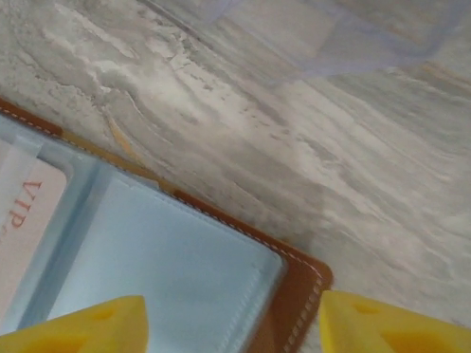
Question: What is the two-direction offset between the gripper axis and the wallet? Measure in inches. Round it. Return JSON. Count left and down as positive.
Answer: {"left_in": 2, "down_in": 0}

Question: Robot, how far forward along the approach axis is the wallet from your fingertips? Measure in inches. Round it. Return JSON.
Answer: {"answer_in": 1}

